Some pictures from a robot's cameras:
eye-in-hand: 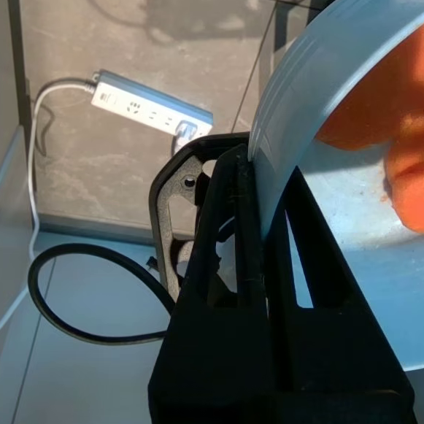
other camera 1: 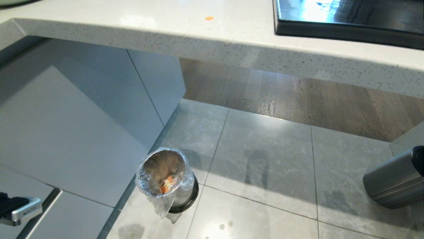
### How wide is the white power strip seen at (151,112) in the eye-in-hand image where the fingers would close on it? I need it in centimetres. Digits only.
6.0

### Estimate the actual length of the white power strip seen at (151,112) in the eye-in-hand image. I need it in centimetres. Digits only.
20.8

